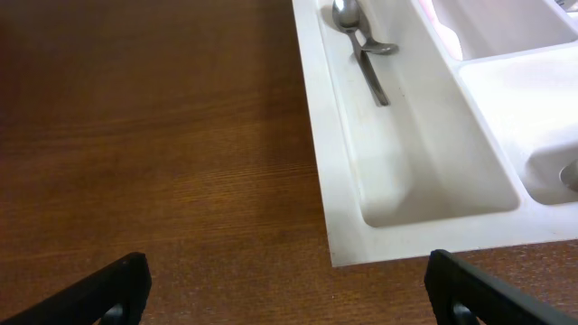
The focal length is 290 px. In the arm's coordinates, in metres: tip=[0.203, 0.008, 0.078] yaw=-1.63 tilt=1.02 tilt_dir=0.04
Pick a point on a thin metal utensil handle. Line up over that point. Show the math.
Thin metal utensil handle: pixel (362, 57)
Where the gripper would land: (312, 301)
Gap right in the picture ≈ 0.052 m
Gap up in the picture ≈ 0.199 m
Picture right, in the arm's axes = (cos(yaw), sin(yaw)) = (cos(-1.63), sin(-1.63)) = (-0.059, -0.998)
Picture up, in the arm's axes = (-sin(yaw), cos(yaw)) = (0.998, -0.059)
Move = gap right × picture right + gap up × picture up = 0.052 × (-0.059, -0.998) + 0.199 × (0.998, -0.059) = (0.196, -0.064) m
Target = tip + move = (0.203, 0.008) + (0.196, -0.064) = (0.399, -0.056) m
Length of the move = √(0.196² + (-0.064)²) = 0.206 m
Lined up before the move (within 0.02 m)? 0.206 ≥ 0.02, so no
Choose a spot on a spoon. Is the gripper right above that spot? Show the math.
Spoon: pixel (346, 28)
Where the gripper would land: (312, 301)
Gap right in the picture ≈ 0.042 m
Gap up in the picture ≈ 0.242 m
Picture right, in the arm's axes = (cos(yaw), sin(yaw)) = (cos(-1.63), sin(-1.63)) = (-0.059, -0.998)
Picture up, in the arm's axes = (-sin(yaw), cos(yaw)) = (0.998, -0.059)
Move = gap right × picture right + gap up × picture up = 0.042 × (-0.059, -0.998) + 0.242 × (0.998, -0.059) = (0.239, -0.056) m
Target = tip + move = (0.203, 0.008) + (0.239, -0.056) = (0.442, -0.048) m
Length of the move = √(0.239² + (-0.056)²) = 0.245 m
Lined up (within 0.02 m)? 0.245 ≥ 0.02, so no
